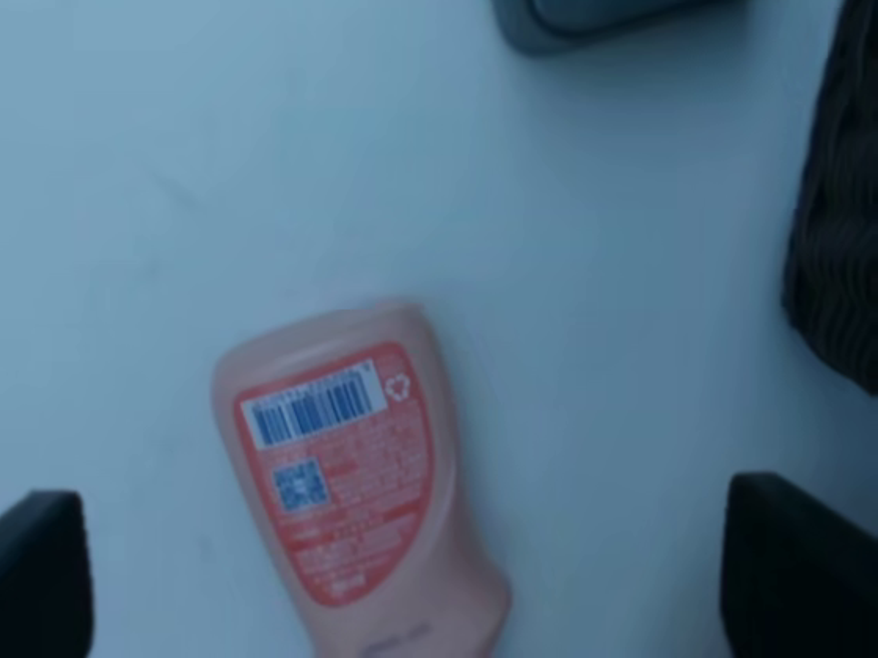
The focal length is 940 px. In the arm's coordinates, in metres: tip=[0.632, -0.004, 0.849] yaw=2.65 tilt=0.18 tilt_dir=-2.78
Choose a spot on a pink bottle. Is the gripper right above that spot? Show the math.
Pink bottle: pixel (344, 473)
Where the gripper would land: (341, 308)
Gap right in the image: about -0.001 m
Gap up in the image: about -0.034 m
Image right, in the arm's axes = (cos(yaw), sin(yaw)) = (cos(2.65), sin(2.65)) = (-0.882, 0.472)
Image up, in the arm's axes = (-sin(yaw), cos(yaw)) = (-0.472, -0.882)
Move = gap right * image right + gap up * image up = -0.001 * (-0.882, 0.472) + (-0.034) * (-0.472, -0.882) = (0.017, 0.030) m
Goal = tip + move = (0.632, -0.004) + (0.017, 0.030) = (0.649, 0.026) m
Distance to move = sqrt(0.017^2 + 0.030^2) = 0.034 m
Lined up (within 0.02 m)? 0.034 >= 0.02, so no
